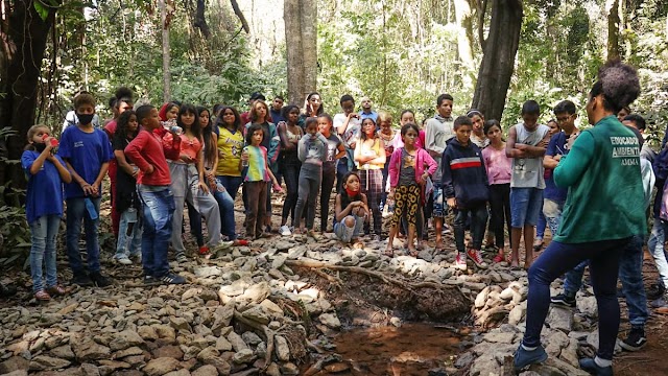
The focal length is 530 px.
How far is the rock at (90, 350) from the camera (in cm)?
382.2
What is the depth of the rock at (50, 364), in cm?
367.6
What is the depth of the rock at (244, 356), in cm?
415.6
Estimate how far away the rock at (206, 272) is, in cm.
563.7
